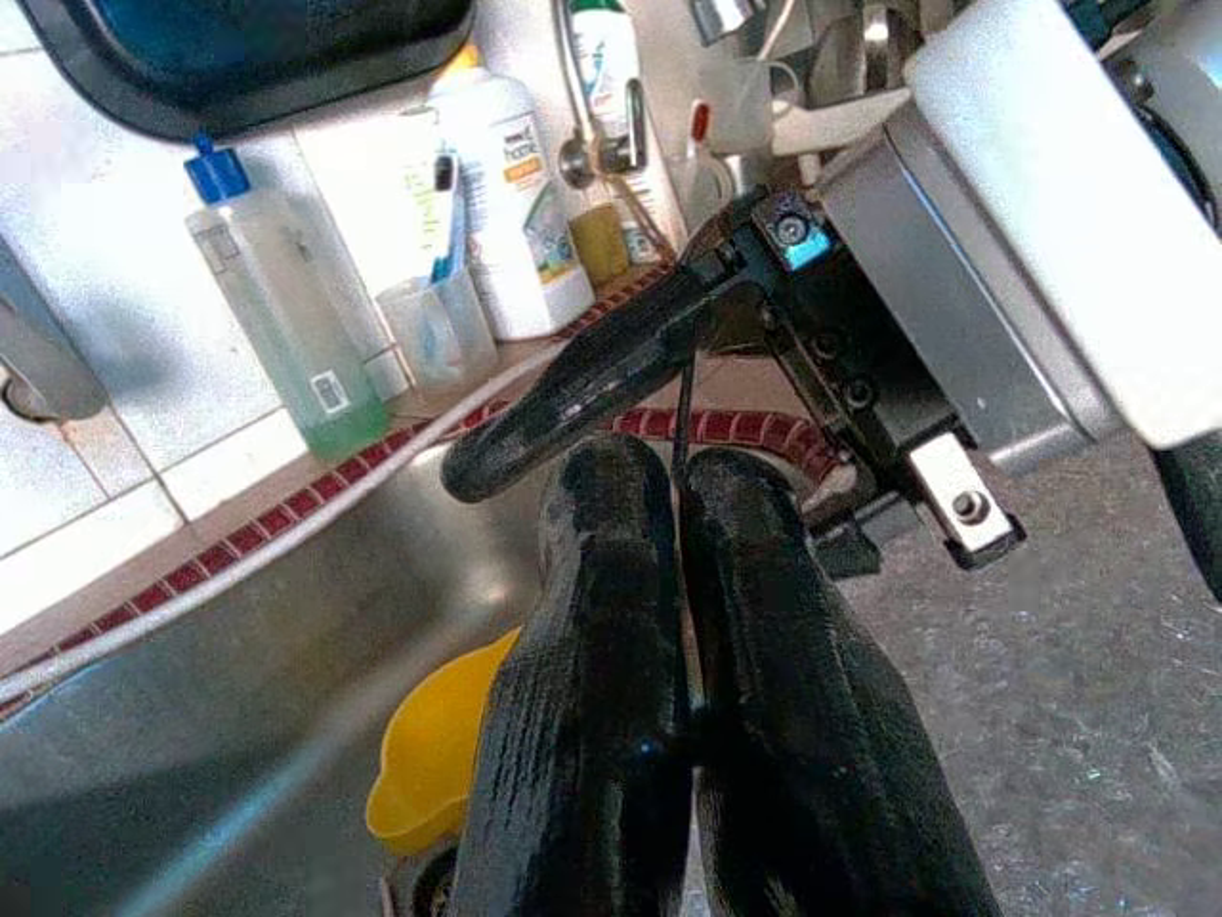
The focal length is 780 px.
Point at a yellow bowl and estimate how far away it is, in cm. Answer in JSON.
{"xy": [422, 788], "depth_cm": 39.8}
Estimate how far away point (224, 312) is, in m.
0.516
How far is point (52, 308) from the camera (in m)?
0.446
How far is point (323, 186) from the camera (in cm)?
56.3
